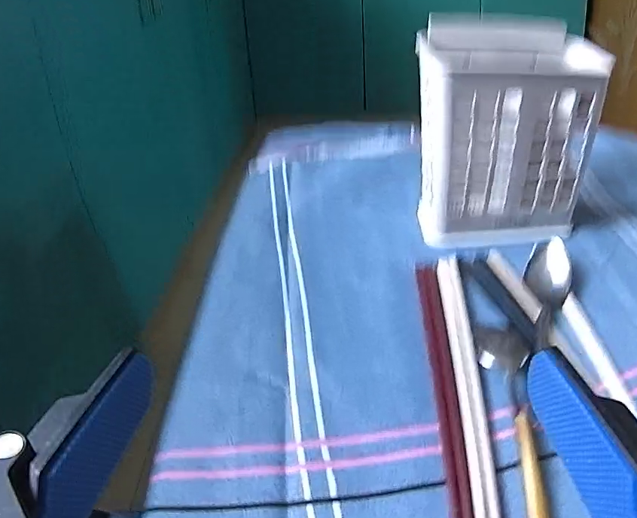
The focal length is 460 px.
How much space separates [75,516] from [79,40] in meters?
0.751

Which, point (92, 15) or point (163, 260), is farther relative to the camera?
point (163, 260)

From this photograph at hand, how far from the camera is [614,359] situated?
26.7cm

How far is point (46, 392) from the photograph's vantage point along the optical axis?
576mm

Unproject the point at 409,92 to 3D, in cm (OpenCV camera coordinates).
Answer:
(33.7, -61.2, 160.4)

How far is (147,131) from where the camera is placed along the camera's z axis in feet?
2.907

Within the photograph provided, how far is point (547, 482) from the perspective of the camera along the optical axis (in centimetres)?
21.1

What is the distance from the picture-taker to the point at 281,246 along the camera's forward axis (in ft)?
1.280

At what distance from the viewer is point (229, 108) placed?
4.576 feet

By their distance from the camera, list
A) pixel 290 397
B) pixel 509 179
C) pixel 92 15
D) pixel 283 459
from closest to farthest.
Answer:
pixel 283 459
pixel 290 397
pixel 509 179
pixel 92 15

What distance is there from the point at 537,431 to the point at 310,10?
5.086ft

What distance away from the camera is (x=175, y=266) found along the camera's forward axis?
1.050m

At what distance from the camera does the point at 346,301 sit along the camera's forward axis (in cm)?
33.7

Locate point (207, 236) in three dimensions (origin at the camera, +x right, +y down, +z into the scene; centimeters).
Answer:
(-29.8, -5.9, 121.1)

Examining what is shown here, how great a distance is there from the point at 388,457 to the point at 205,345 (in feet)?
0.483

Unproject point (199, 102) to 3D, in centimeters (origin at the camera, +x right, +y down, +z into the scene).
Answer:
(-32.2, -41.3, 115.0)

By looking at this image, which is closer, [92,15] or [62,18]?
[62,18]

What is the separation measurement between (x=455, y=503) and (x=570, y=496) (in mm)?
66

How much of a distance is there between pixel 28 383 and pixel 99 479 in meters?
0.592

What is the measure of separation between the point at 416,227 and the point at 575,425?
322 millimetres

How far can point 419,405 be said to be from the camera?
26.3 cm

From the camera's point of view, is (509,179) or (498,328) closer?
(498,328)

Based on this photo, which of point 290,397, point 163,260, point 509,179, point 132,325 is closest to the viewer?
point 290,397
